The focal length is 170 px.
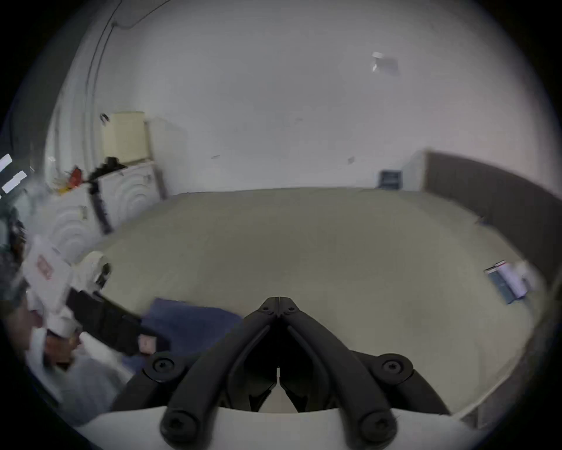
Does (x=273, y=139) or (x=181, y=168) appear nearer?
(x=273, y=139)

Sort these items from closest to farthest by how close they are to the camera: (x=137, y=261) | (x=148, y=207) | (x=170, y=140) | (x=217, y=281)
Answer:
(x=217, y=281), (x=137, y=261), (x=148, y=207), (x=170, y=140)

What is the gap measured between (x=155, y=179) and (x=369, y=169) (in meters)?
1.636

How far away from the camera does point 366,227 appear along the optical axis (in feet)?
1.557

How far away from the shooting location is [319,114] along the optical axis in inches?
36.15

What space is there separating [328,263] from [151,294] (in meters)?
0.451

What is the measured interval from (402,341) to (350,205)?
0.568 meters

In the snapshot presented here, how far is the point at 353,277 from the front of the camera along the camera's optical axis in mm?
309

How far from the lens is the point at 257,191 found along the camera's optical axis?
3.602ft

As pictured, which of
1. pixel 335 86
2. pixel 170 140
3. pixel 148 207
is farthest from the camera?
pixel 170 140

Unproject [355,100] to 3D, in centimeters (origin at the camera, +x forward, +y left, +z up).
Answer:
(81.7, -48.6, 81.4)

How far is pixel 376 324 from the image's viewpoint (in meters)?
0.205

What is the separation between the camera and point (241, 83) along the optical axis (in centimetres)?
89.3

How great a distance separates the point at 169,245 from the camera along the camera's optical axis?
538 mm

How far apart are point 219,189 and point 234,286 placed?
45.51 inches

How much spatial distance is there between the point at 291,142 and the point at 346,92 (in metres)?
0.520

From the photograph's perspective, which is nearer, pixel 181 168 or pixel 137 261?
pixel 137 261

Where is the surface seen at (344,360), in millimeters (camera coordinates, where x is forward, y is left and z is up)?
(47, -25, -53)

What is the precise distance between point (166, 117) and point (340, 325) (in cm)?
186.0

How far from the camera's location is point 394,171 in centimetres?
95.7

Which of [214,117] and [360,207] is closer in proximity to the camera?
[360,207]

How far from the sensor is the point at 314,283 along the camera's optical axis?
1.034 feet

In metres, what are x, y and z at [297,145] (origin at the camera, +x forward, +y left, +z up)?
(1.043, -0.109, 0.543)
